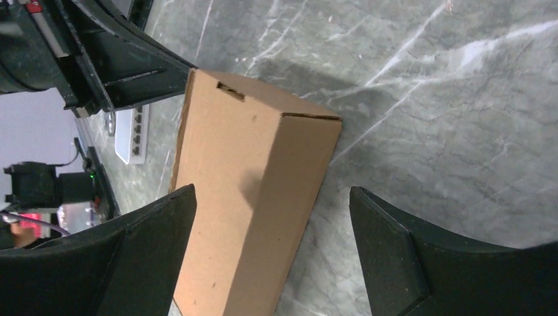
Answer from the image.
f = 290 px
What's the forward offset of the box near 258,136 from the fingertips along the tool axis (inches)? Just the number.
0.9
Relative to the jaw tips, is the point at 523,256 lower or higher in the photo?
lower
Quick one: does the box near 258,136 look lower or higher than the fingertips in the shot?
higher
